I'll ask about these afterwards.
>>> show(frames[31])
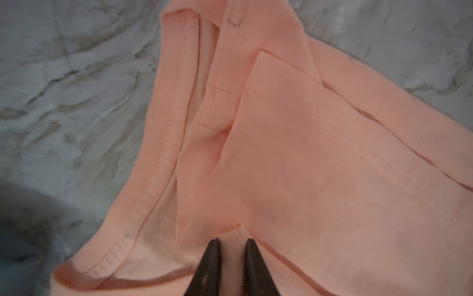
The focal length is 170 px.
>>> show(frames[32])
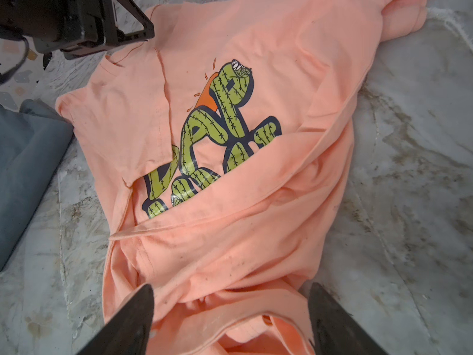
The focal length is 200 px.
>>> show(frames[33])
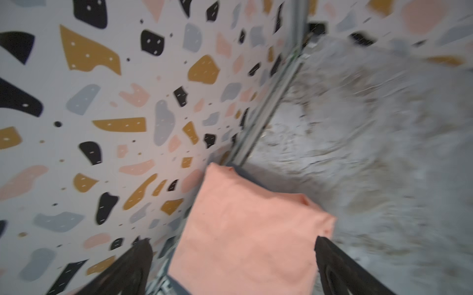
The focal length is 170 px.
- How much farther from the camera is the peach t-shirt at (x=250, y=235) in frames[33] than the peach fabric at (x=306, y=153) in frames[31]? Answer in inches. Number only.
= 6.4
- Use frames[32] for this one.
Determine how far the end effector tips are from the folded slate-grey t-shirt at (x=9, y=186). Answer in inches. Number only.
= 16.6
